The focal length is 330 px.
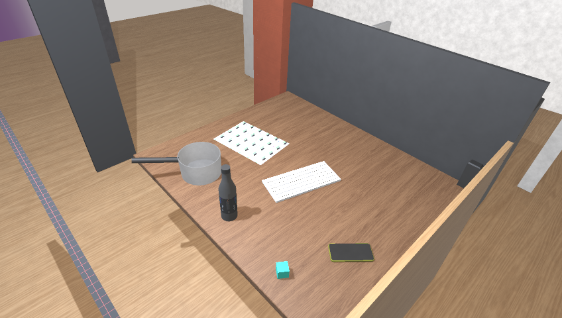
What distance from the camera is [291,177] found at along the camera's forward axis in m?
1.376

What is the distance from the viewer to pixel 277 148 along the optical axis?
61.33 inches

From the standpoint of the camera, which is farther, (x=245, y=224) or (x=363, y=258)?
(x=245, y=224)

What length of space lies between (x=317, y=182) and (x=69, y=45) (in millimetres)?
1573

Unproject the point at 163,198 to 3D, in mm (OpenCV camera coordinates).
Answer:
(-764, 256, 2168)

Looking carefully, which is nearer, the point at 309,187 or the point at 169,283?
the point at 309,187

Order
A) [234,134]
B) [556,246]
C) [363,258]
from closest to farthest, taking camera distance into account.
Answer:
[363,258], [234,134], [556,246]

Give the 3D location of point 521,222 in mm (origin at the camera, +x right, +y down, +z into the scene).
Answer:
(1540, 409, 2134)

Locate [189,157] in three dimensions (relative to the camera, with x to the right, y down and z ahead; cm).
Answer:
(-39.0, -0.7, 142.8)

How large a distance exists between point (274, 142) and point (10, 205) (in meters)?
1.743

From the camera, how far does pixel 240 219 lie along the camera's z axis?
1.213 meters

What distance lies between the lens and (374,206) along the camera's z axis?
4.243 ft

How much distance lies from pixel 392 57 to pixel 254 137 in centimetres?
71.2

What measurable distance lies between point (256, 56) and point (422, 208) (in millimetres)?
1605

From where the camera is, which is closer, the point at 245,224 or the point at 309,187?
the point at 245,224

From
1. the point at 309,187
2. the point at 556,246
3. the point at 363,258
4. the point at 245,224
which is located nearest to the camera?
the point at 363,258

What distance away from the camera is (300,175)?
1.392 metres

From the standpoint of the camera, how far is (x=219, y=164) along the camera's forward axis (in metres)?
1.358

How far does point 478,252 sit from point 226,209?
1595mm

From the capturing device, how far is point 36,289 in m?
1.652

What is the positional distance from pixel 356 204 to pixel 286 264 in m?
0.411

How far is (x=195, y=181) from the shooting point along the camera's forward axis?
4.353 ft

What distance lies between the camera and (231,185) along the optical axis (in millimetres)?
1117
